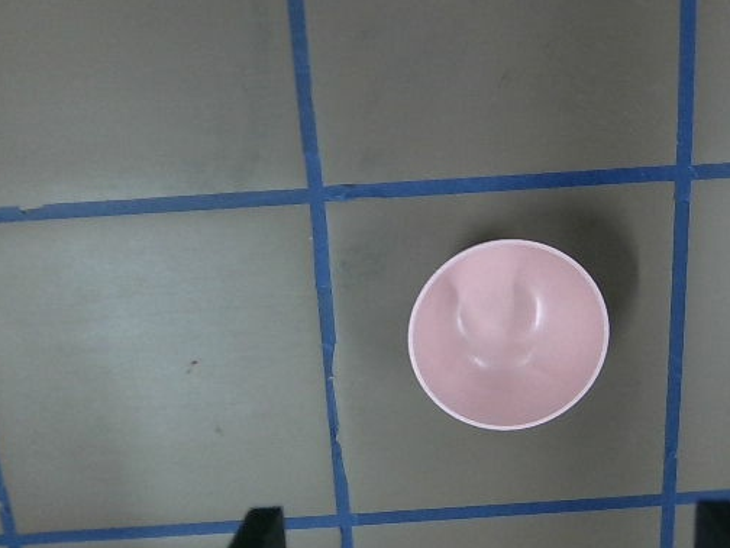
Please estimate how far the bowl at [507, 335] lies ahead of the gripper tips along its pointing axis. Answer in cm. roughly 28.9 centimeters
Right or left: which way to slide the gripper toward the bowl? right
